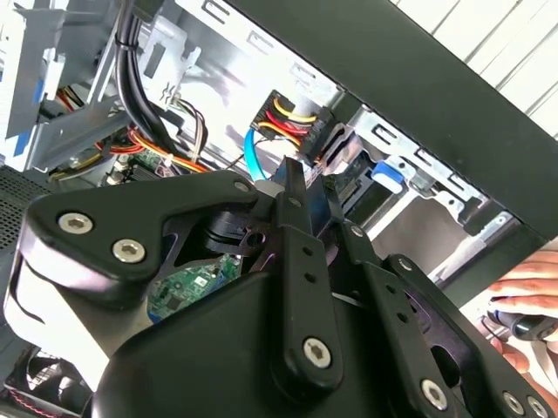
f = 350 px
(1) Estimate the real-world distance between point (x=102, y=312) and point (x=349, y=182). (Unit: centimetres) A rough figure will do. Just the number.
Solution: 15
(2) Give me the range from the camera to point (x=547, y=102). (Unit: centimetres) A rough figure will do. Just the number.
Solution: 31
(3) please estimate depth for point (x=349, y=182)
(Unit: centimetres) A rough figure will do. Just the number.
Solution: 20
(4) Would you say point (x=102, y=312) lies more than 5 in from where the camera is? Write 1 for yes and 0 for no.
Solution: 0
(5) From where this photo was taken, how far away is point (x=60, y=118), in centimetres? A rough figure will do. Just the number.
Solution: 20
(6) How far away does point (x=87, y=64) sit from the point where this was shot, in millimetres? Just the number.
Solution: 290
